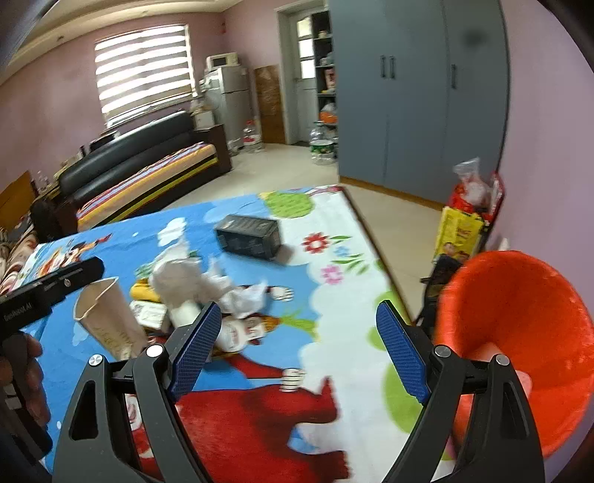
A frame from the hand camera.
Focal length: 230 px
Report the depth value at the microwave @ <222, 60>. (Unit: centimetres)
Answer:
237.0 cm
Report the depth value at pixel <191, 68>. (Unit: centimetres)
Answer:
233.4 cm
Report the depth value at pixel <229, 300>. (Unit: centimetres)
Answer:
21.9 cm
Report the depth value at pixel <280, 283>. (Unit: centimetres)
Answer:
26.1 cm
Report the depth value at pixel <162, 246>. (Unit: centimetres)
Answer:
34.5 cm
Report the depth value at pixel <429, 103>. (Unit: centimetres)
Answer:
104.8 cm
